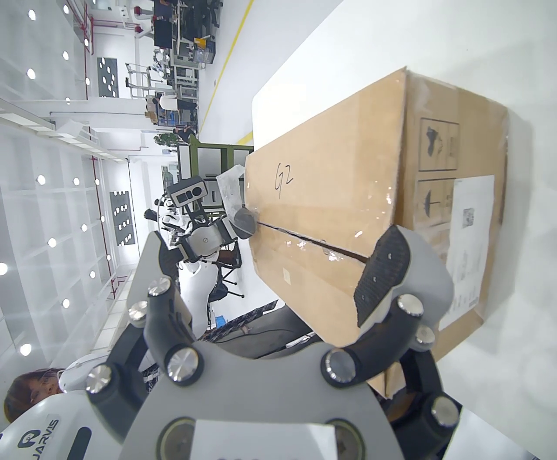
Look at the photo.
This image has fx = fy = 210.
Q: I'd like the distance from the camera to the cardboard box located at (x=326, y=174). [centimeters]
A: 18.8 cm
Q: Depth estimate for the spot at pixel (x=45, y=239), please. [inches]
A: 159.6 in
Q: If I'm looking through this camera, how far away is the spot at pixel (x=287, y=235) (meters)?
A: 0.281 m
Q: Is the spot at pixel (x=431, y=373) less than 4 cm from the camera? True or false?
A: false
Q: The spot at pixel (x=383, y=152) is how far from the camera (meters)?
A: 0.135 m
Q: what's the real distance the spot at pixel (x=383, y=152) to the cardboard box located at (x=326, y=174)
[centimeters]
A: 5.9 cm
